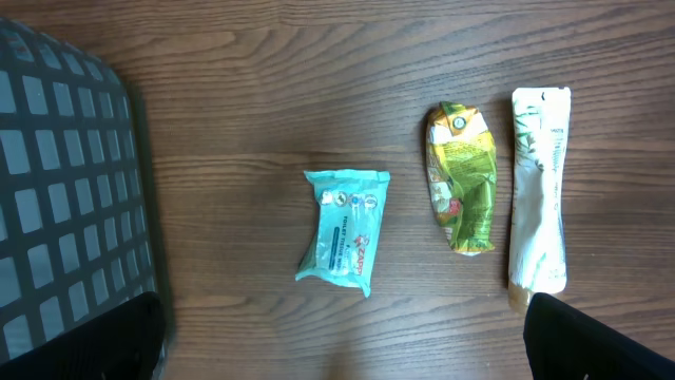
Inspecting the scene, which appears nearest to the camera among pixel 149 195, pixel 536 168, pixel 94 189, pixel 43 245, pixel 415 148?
pixel 43 245

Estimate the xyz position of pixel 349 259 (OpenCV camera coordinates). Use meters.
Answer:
(0.011, 0.068, 0.343)

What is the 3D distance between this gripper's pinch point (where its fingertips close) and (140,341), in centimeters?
4.8

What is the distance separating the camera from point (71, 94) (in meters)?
0.250

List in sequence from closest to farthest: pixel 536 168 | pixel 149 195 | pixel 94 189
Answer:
pixel 94 189
pixel 536 168
pixel 149 195

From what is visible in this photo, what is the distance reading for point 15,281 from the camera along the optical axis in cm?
20.0

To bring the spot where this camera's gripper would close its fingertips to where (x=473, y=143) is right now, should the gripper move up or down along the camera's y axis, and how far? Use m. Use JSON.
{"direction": "up", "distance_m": 0.075}

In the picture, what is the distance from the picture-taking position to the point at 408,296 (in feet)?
1.235

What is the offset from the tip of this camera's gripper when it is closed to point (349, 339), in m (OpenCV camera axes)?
(0.014, 0.136, 0.297)

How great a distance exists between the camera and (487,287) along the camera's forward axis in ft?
1.203

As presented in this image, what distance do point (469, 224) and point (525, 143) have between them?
0.086m

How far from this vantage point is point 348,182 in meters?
0.342

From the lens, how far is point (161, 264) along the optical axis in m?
0.393

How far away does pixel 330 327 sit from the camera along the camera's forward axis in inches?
15.42

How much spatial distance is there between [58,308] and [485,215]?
1.072 ft

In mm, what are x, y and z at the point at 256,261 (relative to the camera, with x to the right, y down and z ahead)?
(-92, 79, 385)

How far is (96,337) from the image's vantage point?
0.222 ft

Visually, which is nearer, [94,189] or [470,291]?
[94,189]

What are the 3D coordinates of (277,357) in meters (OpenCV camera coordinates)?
(-0.072, 0.197, 0.405)

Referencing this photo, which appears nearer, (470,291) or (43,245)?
(43,245)

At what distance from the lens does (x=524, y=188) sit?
12.53 inches

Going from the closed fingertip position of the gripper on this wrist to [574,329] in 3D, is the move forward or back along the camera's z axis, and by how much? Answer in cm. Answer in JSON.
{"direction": "back", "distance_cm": 2.1}

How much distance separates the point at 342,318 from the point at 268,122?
231mm

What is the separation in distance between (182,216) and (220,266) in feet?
0.231

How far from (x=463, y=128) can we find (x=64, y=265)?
12.47 inches

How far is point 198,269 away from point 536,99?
38.5cm

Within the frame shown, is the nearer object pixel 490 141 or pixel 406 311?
pixel 490 141
